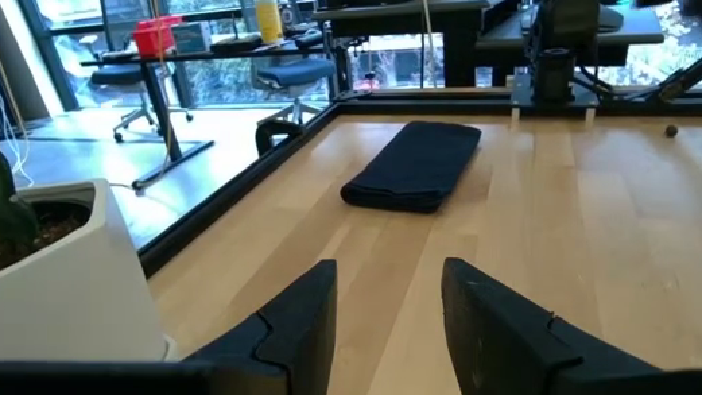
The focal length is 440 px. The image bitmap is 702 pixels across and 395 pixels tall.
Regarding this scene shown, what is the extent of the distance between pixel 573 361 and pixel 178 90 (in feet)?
12.906

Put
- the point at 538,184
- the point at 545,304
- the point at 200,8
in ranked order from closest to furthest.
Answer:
the point at 545,304, the point at 538,184, the point at 200,8

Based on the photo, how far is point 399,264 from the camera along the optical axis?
1.258ft

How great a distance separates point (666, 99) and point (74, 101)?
448.2 cm

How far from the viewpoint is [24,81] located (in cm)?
366.0

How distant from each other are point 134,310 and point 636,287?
1.153 ft

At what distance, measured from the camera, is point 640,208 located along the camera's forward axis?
0.423m

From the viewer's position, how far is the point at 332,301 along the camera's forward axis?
0.294 feet

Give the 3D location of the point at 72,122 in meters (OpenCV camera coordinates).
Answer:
(-2.428, -0.656, 3.785)

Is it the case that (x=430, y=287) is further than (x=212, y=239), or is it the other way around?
(x=212, y=239)

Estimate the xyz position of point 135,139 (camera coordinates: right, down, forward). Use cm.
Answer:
(-167.7, -45.0, 339.1)

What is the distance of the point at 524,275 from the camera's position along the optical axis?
0.353 m

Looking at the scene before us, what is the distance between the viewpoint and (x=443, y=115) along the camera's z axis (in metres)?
0.736

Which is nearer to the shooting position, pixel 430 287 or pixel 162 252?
pixel 430 287

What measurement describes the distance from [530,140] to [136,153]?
10.144 ft

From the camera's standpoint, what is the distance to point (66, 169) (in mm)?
2993

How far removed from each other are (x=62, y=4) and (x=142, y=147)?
1597 millimetres

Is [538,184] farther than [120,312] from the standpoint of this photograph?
Yes

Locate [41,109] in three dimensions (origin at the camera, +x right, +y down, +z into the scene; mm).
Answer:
(-2690, -760, 3771)

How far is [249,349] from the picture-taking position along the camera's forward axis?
62 mm

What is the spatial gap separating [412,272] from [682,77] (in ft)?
1.726

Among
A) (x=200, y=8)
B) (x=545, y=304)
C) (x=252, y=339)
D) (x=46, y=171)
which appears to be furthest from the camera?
(x=200, y=8)

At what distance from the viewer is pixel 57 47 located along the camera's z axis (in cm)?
373.0
